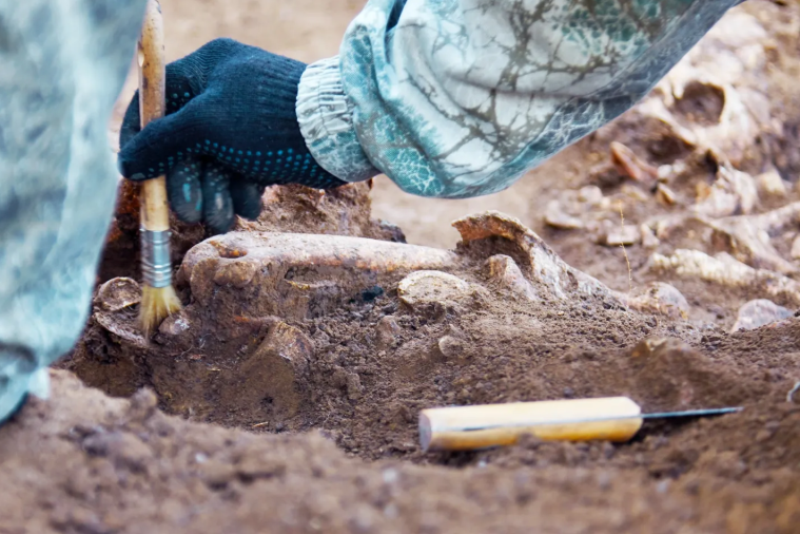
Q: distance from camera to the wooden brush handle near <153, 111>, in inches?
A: Around 31.8 in.
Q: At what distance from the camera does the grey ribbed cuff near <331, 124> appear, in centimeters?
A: The depth is 73.8 cm.
